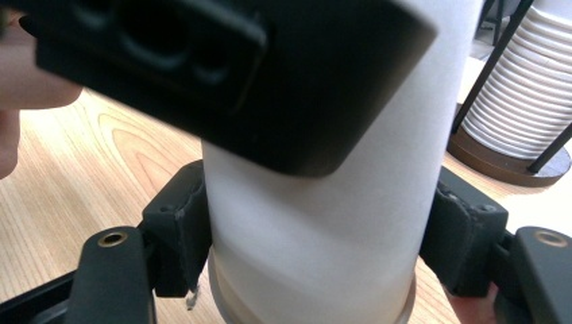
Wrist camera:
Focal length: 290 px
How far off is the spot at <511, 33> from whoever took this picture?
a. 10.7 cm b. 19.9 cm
b
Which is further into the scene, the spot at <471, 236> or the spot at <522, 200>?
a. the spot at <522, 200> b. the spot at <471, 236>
a
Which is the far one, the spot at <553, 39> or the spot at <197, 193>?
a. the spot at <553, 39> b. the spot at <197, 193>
a
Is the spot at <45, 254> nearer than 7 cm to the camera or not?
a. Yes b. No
b
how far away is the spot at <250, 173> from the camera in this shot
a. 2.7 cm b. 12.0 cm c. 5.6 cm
c
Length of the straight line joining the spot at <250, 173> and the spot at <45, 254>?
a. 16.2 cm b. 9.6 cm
a
